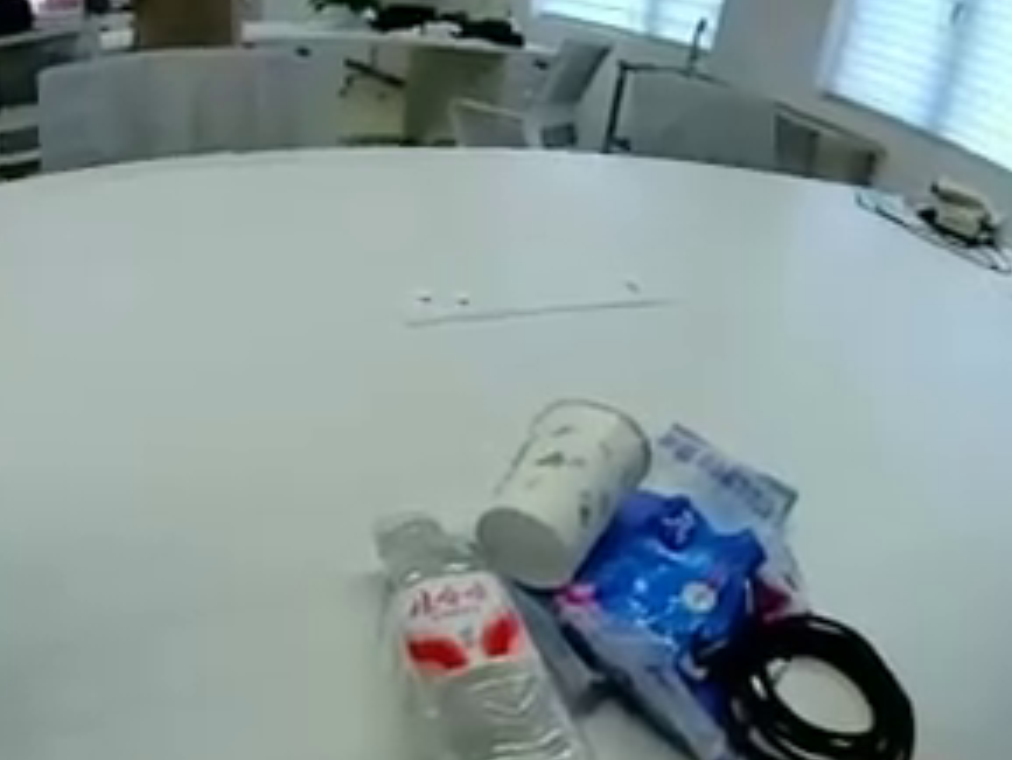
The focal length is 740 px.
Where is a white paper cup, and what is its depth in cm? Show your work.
Position in the image: (586, 453)
Endpoints: (513, 465), (607, 519)
Size in pixels = √((607 − 513)² + (519 − 465)²) = 108 px
True size ≈ 5.1 cm
Distance from the camera = focal length × true size ÷ size in pixels = 740 × 5.1 ÷ 108 = 34.9 cm
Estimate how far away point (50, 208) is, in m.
0.71
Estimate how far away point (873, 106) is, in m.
2.48
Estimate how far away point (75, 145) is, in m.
0.87
